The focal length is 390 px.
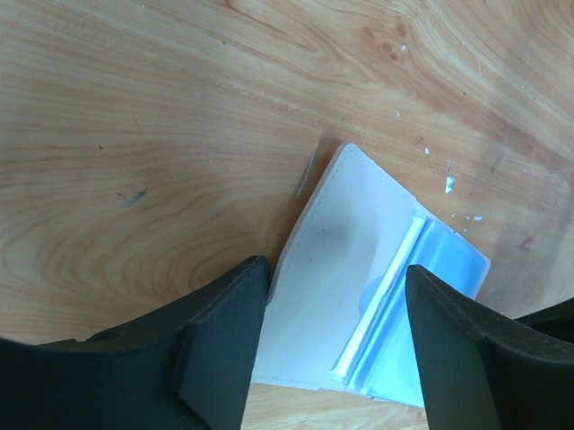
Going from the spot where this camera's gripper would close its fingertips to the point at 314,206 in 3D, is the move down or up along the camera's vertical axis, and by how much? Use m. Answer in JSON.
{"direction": "up", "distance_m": 0.023}

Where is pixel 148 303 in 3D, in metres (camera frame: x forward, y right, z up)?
(0.136, -0.046, -0.030)

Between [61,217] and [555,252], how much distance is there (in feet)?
1.141

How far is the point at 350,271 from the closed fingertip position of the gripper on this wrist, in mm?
27

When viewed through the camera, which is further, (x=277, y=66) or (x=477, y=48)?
(x=477, y=48)

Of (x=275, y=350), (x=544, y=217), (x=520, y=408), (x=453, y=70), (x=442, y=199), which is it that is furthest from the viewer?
(x=544, y=217)

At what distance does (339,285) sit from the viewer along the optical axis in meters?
0.170

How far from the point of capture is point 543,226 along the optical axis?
278 millimetres

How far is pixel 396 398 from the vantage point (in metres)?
0.211

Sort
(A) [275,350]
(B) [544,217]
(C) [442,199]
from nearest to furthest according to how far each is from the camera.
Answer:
(A) [275,350], (C) [442,199], (B) [544,217]

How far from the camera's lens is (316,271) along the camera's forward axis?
162 mm

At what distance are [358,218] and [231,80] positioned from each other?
76 millimetres

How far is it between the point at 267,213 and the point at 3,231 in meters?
0.079

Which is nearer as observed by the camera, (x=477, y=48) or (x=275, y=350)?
(x=275, y=350)

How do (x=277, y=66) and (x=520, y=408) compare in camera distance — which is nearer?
(x=520, y=408)

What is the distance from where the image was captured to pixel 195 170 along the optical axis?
133 millimetres

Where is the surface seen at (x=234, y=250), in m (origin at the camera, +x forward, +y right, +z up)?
(0.148, -0.019, -0.013)

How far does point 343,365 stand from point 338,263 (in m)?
0.055

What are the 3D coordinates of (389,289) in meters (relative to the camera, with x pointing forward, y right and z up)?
(0.188, 0.051, -0.037)

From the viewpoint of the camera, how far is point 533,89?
225mm

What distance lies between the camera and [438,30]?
0.565 feet

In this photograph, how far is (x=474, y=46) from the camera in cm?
18.7

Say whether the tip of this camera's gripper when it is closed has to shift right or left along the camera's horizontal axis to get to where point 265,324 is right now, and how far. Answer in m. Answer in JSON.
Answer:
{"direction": "left", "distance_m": 0.024}

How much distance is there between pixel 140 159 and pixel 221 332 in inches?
2.29

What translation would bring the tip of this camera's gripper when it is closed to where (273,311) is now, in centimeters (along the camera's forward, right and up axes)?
(0.7, -2.2, -1.8)

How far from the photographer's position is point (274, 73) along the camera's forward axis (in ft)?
0.453

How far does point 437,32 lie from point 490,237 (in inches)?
5.40
